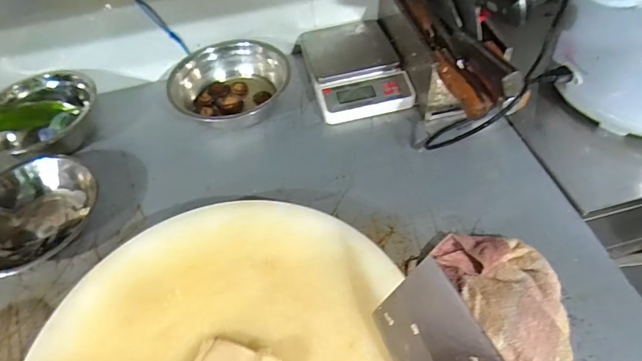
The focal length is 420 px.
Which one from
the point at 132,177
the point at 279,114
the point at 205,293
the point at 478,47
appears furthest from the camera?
the point at 279,114

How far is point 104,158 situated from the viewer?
26.11 inches

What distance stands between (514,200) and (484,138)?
105 millimetres

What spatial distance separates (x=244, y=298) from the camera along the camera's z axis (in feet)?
1.54

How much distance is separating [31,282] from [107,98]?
1.116 ft

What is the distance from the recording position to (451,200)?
0.58 metres

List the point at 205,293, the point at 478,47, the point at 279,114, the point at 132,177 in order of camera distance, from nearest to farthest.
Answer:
the point at 205,293 → the point at 478,47 → the point at 132,177 → the point at 279,114

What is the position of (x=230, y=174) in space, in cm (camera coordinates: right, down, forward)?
(-14.0, -1.0, 65.1)

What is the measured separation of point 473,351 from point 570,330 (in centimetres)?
19.5

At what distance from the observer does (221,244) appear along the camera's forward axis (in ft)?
1.65

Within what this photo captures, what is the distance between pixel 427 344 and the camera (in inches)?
14.46

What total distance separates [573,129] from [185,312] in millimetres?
620

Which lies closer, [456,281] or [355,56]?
[456,281]

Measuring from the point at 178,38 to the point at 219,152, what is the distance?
22.7 cm

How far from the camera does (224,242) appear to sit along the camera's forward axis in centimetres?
50.5

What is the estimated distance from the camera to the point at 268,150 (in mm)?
672

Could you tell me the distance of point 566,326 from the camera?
444mm

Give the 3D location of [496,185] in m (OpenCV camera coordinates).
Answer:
(0.241, 0.007, 0.581)

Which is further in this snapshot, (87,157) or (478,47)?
(87,157)

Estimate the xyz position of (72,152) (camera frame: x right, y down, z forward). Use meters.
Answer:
(-0.397, -0.045, 0.675)

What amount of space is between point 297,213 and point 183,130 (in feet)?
0.94

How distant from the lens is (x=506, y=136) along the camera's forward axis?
2.057 feet

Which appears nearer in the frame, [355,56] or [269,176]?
[269,176]
